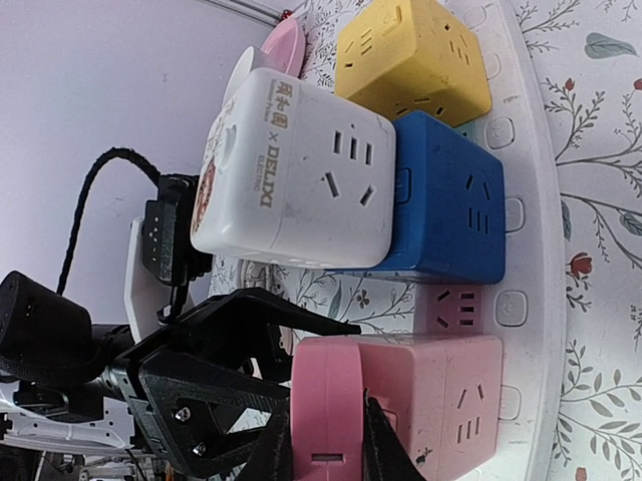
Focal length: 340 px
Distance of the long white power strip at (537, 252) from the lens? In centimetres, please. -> 12.6 cm.
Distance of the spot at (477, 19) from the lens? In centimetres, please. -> 16.0 cm.
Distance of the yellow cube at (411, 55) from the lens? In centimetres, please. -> 12.2 cm.
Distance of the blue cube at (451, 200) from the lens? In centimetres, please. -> 11.6 cm.
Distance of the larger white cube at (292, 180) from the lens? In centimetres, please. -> 9.4 cm.
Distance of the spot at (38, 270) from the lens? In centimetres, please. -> 48.7 cm.
